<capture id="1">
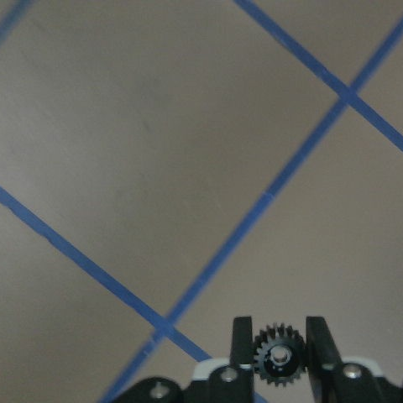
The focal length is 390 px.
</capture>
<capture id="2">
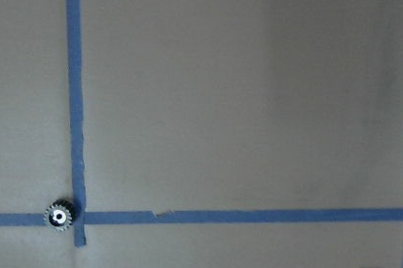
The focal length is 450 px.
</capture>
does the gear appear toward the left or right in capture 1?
right
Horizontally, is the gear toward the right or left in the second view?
left
